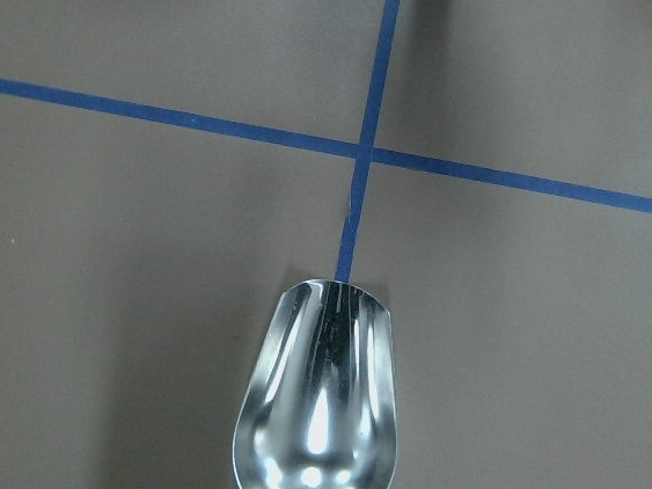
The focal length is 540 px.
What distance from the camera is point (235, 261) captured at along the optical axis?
14.01 inches

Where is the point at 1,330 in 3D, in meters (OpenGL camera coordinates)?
(-0.212, -0.056, -0.349)

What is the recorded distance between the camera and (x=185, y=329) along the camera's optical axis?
353mm

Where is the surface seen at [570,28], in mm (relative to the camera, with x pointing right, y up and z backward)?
(170, 150, -369)

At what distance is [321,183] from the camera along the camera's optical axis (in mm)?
360

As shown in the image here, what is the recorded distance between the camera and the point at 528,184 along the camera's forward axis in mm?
363

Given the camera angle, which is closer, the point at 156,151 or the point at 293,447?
the point at 293,447

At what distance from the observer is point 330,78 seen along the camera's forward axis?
0.363 meters

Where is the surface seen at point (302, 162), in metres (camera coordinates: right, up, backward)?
(-0.016, 0.055, -0.360)

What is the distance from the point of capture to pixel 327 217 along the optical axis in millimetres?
359

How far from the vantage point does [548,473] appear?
0.356 metres

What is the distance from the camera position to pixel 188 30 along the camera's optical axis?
1.185ft

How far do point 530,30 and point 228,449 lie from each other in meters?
0.348

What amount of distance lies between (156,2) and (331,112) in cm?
14.2

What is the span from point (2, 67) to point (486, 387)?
0.389 m

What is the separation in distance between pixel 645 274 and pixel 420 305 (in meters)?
0.154

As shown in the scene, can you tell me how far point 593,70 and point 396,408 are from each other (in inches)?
10.46

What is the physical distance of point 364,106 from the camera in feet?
1.189

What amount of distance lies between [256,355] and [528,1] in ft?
1.004

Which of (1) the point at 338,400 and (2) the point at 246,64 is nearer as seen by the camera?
(1) the point at 338,400

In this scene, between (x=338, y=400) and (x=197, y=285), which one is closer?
(x=338, y=400)
